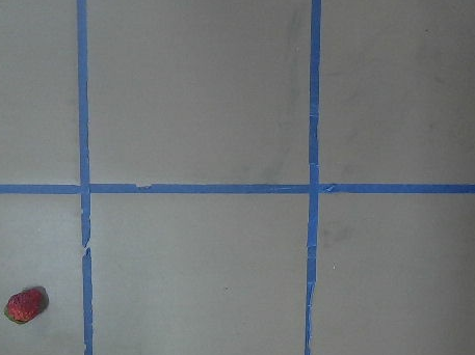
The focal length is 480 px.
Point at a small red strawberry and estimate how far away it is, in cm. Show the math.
Pixel: (25, 305)
Edge pixels: (20, 293), (32, 318)
Span in the image = √((32 − 20)² + (318 − 293)²) = 28 px
Physical span ≈ 3.0 cm
Distance = focal length × physical span / span in the image = 480 × 3.0 / 28 = 51.4 cm
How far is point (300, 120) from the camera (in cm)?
50.8
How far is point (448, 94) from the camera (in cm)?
50.6
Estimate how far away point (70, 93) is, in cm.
50.5
